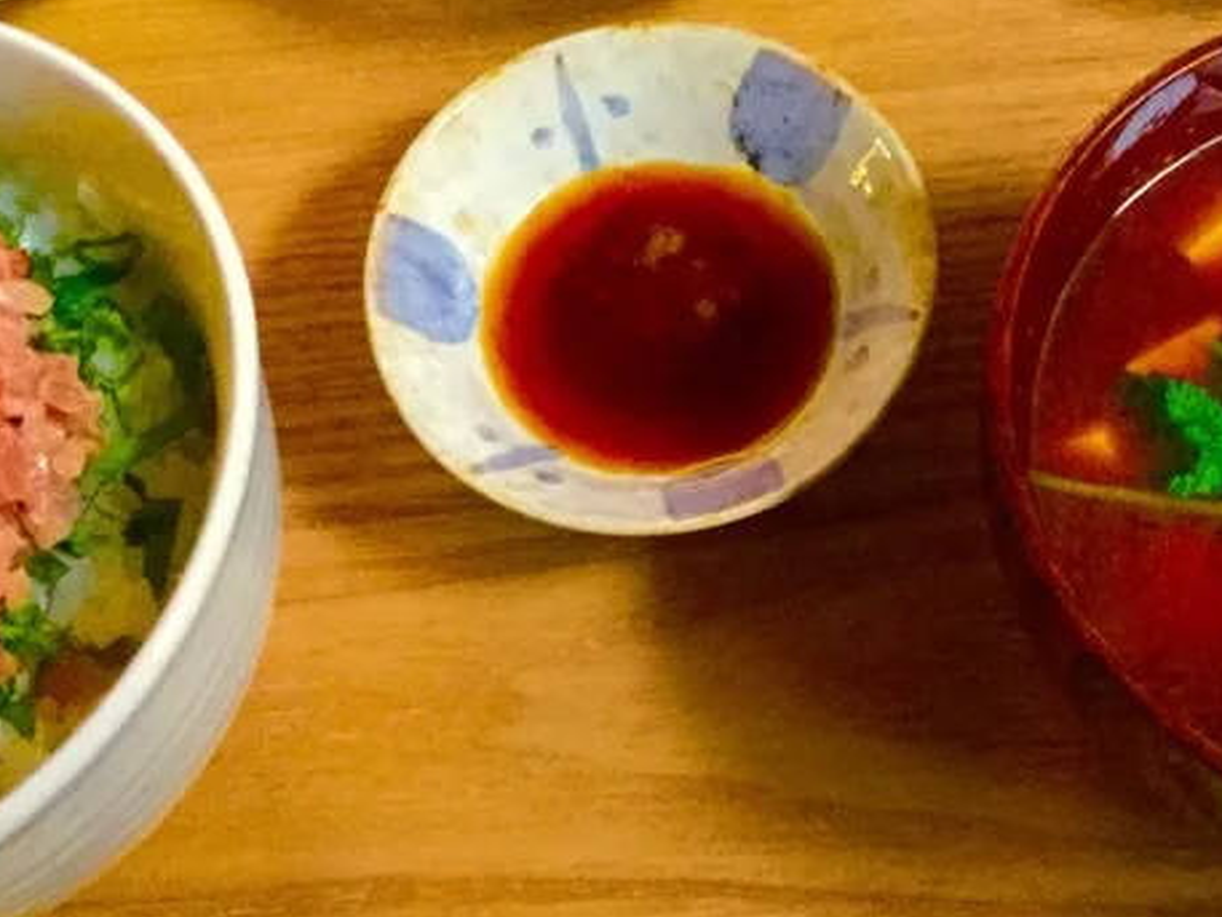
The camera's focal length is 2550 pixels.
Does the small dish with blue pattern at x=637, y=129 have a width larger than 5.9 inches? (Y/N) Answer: N.
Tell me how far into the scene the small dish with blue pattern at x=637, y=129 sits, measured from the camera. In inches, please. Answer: Approximately 15.3 inches.
